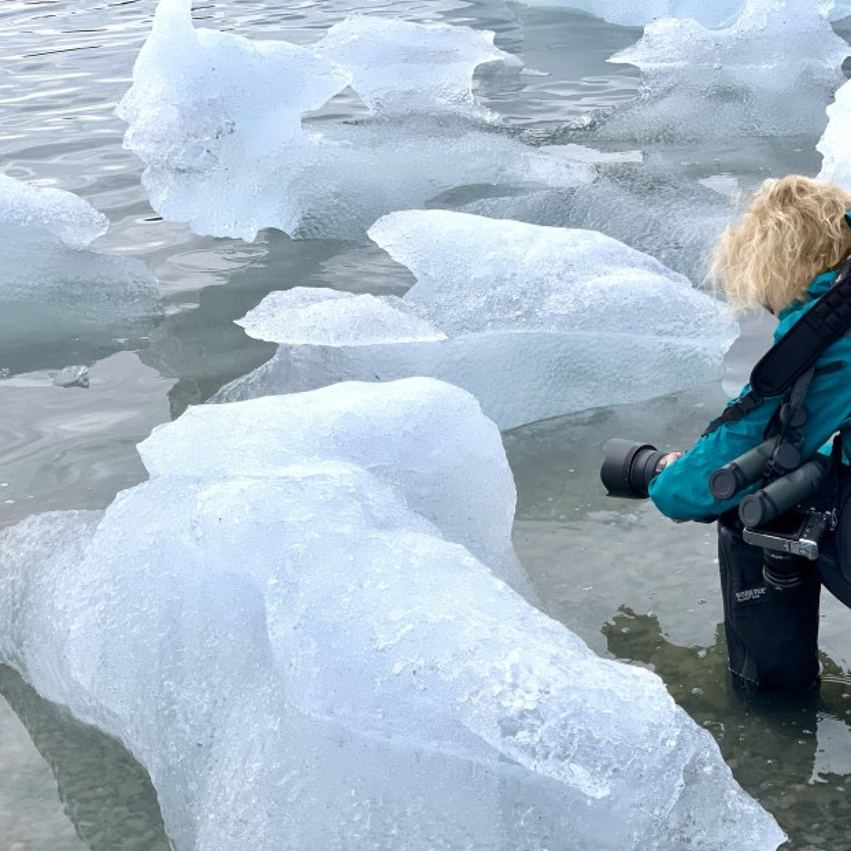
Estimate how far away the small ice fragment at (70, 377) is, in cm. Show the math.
Edge pixels: (52, 377), (89, 376)
True size ≈ 14.5 cm
Size in the image = √((89 − 52)² + (377 − 376)²) = 37 px
Focal length ≈ 1270 px
Distance = focal length × true size ÷ size in the image = 1270 × 14.5 ÷ 37 = 497.7 cm
